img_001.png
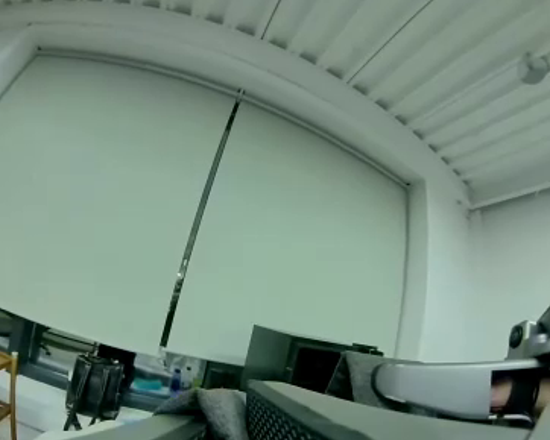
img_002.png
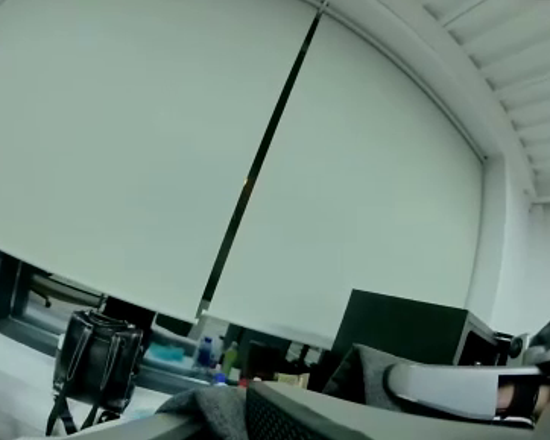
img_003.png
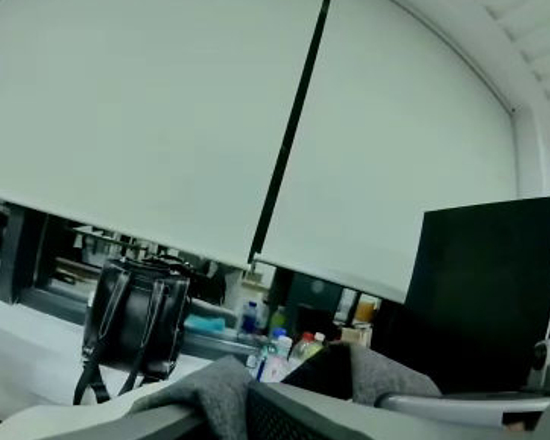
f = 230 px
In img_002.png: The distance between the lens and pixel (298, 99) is 0.99 metres.
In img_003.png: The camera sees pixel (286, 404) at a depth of 0.07 metres.
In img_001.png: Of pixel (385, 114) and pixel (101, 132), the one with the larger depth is pixel (385, 114).
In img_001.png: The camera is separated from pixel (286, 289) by 1.33 metres.
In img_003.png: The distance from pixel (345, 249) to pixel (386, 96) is 0.70 metres.
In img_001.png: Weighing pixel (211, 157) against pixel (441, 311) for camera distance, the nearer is pixel (211, 157).
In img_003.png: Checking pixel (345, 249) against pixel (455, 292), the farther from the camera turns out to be pixel (345, 249).
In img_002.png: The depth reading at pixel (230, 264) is 0.77 metres.
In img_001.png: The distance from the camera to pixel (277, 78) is 1.53 metres.
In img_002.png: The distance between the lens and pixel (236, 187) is 0.82 metres.
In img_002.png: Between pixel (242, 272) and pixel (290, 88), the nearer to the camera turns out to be pixel (242, 272).
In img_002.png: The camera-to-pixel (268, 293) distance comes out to 0.81 metres.
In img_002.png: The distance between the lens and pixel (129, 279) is 0.63 metres.
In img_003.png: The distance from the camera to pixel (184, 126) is 0.67 metres.
